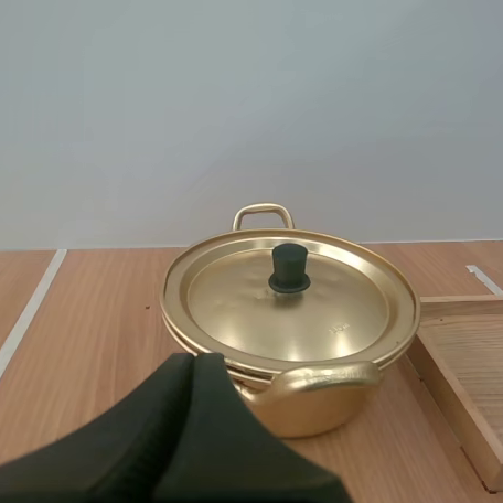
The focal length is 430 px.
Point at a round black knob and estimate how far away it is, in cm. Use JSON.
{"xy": [290, 278], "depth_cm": 27.6}
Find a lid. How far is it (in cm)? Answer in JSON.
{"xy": [280, 300], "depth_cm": 27.0}
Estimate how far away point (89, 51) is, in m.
0.381
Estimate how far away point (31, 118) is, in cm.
40.8
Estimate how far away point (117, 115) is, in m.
0.412
